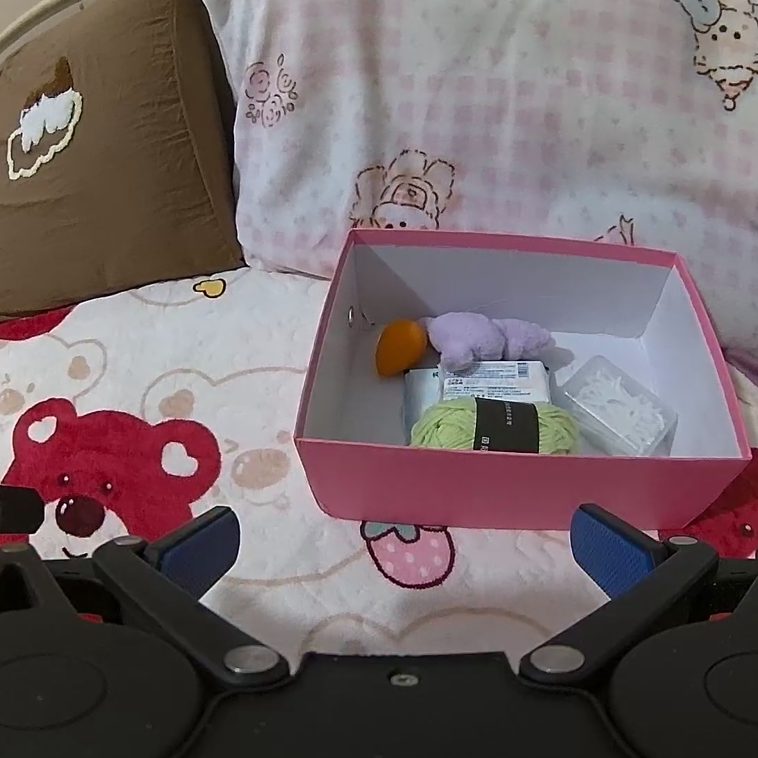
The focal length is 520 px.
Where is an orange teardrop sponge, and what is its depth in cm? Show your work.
Pixel: (404, 340)
Endpoints: (401, 319), (401, 372)
Size in the image = 372 − 319 = 53 px
Physical size ≈ 4.4 cm
Distance = focal length × physical size / size in the image = 520 × 4.4 / 53 = 43.2 cm
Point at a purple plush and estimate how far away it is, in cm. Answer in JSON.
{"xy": [465, 340], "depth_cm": 39.4}
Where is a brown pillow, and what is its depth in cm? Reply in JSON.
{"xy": [76, 176], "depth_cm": 43.4}
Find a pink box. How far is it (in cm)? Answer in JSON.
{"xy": [627, 305], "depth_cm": 43.0}
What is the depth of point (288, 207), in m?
0.474
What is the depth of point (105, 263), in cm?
48.4
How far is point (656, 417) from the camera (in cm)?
37.9
